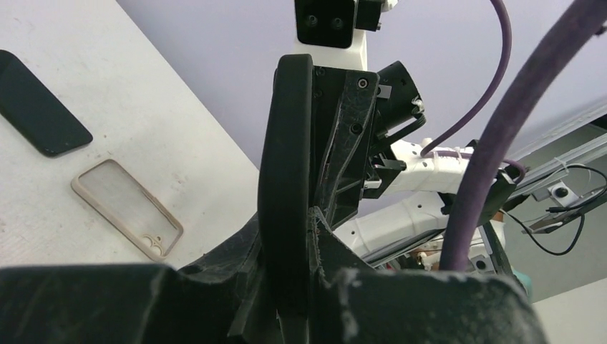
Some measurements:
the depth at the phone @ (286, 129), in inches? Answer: 3.3 in
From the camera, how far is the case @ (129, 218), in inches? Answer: 16.1 in
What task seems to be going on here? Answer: Possibly fitting a phone into its case
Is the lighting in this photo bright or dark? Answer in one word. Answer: Bright
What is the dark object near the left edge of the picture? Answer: It looks like a black smartphone lying on the table.
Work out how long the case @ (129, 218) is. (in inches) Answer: 5.9 in
